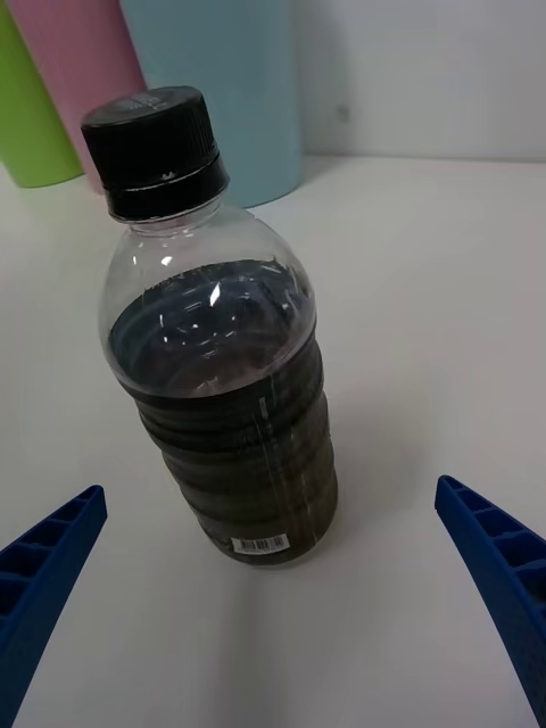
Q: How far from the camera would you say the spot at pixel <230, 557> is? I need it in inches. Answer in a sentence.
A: Relative to the camera, the spot at pixel <230, 557> sits at a depth of 8.0 inches.
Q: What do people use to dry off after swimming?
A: A towel
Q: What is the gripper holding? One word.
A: Nothing
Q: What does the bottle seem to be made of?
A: Clear plastic
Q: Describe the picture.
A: A clear bottle of dark liquid with a black cap stands on a white surface between two blue gripper fingers, with green, pink and light blue objects behind it.
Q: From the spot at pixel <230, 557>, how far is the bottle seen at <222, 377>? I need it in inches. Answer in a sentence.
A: The distance of the spot at pixel <230, 557> from the bottle seen at <222, 377> is about 4.6 inches.
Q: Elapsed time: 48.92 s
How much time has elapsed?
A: The elapsed time is 48.92 seconds.
